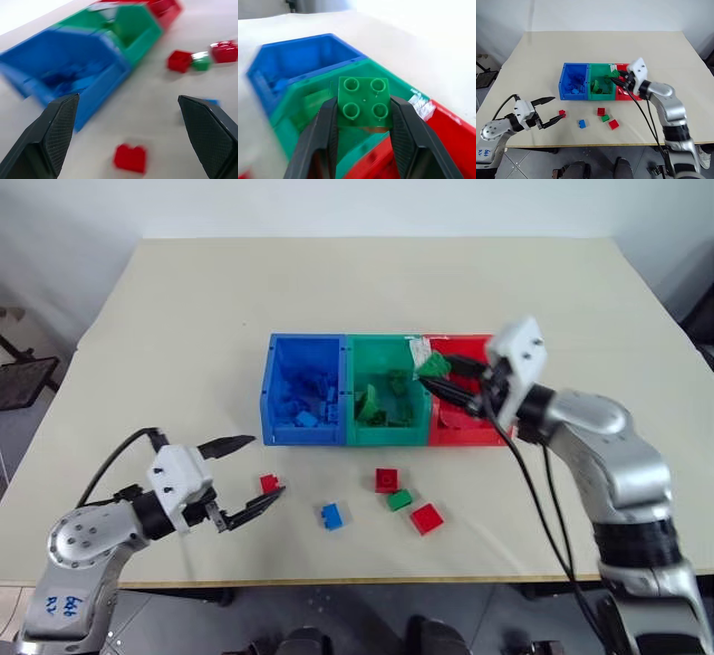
Give me the depth of the green block @ (364, 102). Use millimetres.
86
Give the depth of the point at (276, 130) relative to the camera. Use millimetres.
174
Depth estimate for the point at (409, 168), please. Use millimetres.
62
Camera-to-point at (374, 78) range, in millimetres?
94
Next, the distance between the green block @ (364, 102) and the point at (270, 49). Use millimetres.
243
Please give distance of the point at (367, 82) from the point at (374, 78). Use millimetres.
6
The point at (367, 82) and the point at (270, 49): which of them is farther from the lens?
point at (270, 49)
What's the range from the camera to the point at (283, 99), in millimetres?
187
